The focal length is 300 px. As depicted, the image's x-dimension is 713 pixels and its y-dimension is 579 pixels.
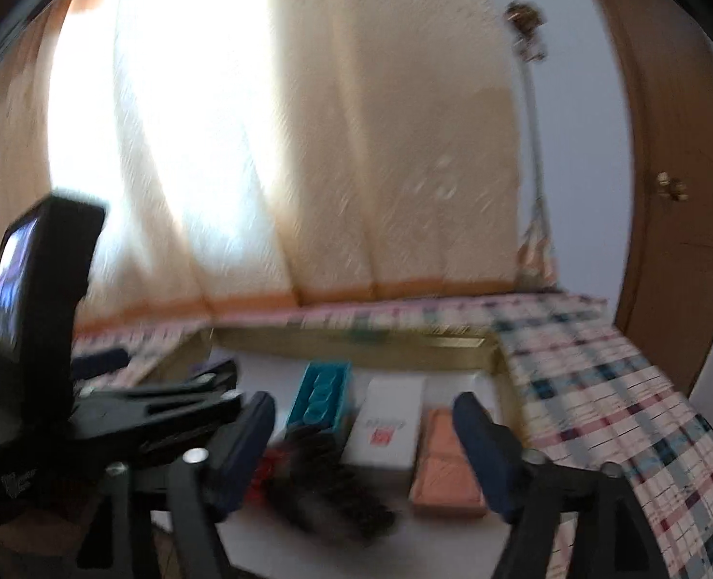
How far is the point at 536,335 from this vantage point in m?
0.284

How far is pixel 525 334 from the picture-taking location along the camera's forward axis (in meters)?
0.290

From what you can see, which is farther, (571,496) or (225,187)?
(225,187)

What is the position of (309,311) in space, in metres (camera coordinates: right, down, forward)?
(-0.063, 0.029, 0.393)

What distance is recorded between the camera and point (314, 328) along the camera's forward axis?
25.7 centimetres

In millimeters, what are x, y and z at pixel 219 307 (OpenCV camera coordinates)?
(-208, 24, 415)

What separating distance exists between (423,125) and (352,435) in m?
0.320

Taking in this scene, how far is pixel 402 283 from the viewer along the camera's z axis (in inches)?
15.47

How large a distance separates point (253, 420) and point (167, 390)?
5.3 cm

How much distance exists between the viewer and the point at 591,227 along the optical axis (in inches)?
15.85

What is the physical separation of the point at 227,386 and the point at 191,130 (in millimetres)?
332

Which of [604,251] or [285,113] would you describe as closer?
[285,113]

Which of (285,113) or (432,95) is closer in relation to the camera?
(432,95)

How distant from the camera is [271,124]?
325 mm

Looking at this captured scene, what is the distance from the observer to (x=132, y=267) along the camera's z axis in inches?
16.04

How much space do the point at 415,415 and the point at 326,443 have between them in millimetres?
60

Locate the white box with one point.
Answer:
[390,422]

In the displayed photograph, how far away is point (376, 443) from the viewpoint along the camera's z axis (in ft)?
0.505
